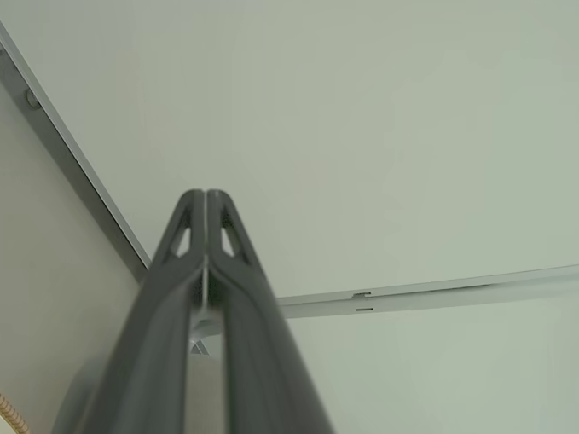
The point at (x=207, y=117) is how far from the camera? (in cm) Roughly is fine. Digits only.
63

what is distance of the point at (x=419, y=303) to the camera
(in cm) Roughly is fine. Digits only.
94

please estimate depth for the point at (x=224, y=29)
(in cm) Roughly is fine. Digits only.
54

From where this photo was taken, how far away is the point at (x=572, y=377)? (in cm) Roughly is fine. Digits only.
113

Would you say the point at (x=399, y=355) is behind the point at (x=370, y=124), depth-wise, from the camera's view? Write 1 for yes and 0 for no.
1

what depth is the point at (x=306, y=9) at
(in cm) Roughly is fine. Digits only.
53

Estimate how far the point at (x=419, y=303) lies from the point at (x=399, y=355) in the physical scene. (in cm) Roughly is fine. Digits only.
20

